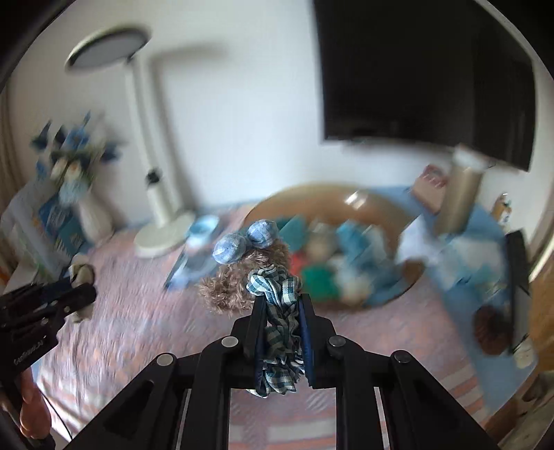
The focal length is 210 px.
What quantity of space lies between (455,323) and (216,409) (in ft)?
1.072

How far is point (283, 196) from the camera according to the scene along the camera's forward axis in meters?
0.376

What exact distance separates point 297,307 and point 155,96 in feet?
1.642

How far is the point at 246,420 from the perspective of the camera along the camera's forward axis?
15.1 centimetres

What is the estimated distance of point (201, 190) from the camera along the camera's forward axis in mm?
504

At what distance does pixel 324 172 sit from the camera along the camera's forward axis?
0.501 m

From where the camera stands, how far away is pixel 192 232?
0.404 m

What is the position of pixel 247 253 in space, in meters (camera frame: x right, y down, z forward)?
(-0.018, 0.018, 0.131)

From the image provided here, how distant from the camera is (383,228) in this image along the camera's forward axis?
0.320 meters

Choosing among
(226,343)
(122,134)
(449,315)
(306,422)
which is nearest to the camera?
(226,343)

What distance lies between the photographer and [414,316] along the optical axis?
0.221 metres

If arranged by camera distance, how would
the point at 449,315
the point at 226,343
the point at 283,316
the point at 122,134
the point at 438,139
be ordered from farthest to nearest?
the point at 122,134, the point at 438,139, the point at 449,315, the point at 283,316, the point at 226,343

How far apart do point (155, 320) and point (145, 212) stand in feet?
1.193

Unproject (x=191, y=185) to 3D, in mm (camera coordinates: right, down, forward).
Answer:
(-212, -100, 495)

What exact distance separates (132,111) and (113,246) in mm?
324

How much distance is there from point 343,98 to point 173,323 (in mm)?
450

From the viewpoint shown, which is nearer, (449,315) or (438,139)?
(449,315)

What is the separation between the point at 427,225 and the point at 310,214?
265 millimetres

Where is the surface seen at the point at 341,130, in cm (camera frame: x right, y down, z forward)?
(11.4, -17.3, 34.7)

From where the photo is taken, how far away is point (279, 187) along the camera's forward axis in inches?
20.43

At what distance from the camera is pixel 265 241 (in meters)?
0.132

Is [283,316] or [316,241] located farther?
[316,241]
